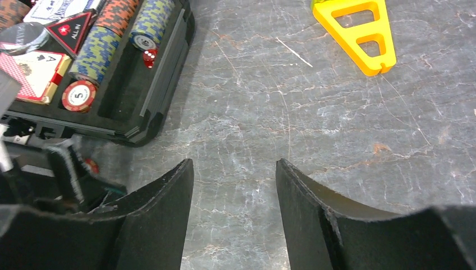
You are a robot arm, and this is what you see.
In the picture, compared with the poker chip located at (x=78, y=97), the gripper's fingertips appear lower.
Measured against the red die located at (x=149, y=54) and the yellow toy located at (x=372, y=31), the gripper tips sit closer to the red die.
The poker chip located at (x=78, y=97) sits 23.1 centimeters from the gripper's fingertips.
